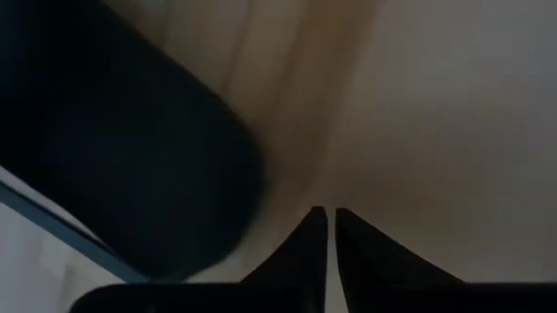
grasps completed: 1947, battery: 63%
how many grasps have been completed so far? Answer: 1947 grasps have been completed so far.
What is the two-direction offset between the gripper axis and the point at column 121, row 148? Answer: Left 9.1 cm, then up 1.9 cm.
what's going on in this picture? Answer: a dim, blurry close-up of a big dark object with a rounded end over a light brown surface, with the black gripper tips poking in at the bottom.
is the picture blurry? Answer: yes, quite blurry
How far in front of the end effector tip, along its axis, is the point at column 121, row 148? Answer: Approximately 3.3 cm.
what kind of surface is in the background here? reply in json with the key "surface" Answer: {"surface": "light brown, wood-like surface"}
